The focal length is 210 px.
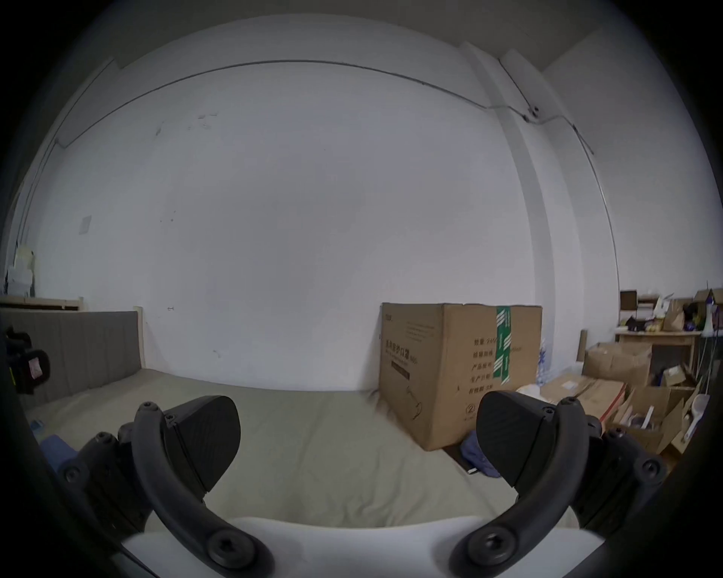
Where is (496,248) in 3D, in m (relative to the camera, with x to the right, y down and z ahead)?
(1.043, -0.318, 1.426)

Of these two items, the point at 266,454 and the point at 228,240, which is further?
the point at 228,240

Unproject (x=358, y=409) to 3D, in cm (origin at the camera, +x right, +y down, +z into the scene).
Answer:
(-1.4, 54.3, 87.4)

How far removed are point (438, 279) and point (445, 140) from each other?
1187 millimetres

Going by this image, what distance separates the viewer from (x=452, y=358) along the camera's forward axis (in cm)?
58.6

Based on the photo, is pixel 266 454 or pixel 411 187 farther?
pixel 411 187

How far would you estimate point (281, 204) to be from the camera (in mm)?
1107

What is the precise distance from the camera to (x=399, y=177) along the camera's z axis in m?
1.268

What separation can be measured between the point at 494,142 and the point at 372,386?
2482mm

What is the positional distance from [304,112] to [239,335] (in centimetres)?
155.9

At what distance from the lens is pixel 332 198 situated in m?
1.169

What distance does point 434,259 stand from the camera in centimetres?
128.4

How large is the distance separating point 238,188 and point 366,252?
872 millimetres

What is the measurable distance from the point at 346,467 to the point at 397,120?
204.2 centimetres

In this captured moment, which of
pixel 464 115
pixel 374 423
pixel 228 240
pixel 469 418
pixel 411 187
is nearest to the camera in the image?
pixel 469 418

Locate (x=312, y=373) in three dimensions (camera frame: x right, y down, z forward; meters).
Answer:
(-0.269, 0.454, 1.090)

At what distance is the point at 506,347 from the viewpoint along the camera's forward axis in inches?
24.81

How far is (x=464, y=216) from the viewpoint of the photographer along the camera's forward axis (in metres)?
1.360

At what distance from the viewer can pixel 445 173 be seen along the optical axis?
1.355 m

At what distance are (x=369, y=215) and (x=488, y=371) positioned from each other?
1007 millimetres

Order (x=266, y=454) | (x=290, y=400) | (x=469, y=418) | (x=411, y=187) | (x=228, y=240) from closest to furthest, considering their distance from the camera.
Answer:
(x=266, y=454) < (x=469, y=418) < (x=290, y=400) < (x=228, y=240) < (x=411, y=187)

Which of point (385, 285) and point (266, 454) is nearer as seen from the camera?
point (266, 454)

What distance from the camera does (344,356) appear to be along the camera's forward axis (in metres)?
1.137
